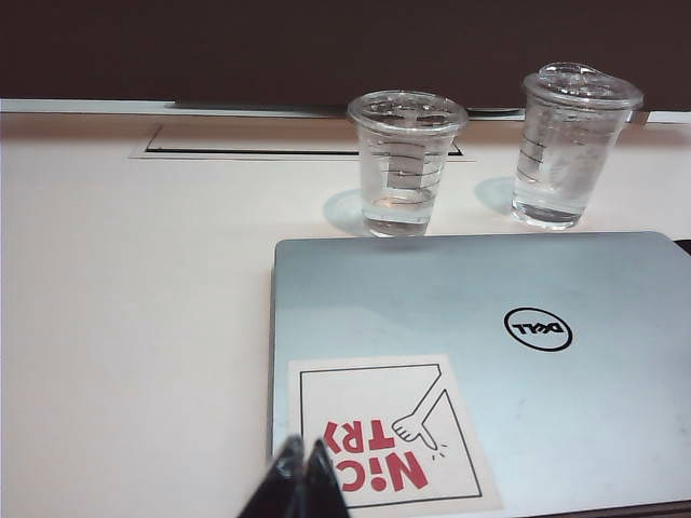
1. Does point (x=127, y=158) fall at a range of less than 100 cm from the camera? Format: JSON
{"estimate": true}
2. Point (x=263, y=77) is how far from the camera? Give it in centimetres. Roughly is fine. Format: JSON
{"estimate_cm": 64}
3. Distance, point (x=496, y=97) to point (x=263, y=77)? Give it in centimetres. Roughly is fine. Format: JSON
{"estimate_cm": 32}
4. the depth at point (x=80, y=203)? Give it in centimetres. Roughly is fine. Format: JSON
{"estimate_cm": 45}
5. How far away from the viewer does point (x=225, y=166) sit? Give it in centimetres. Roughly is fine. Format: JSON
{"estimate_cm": 54}
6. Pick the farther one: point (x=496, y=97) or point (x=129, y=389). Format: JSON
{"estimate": "point (x=496, y=97)"}
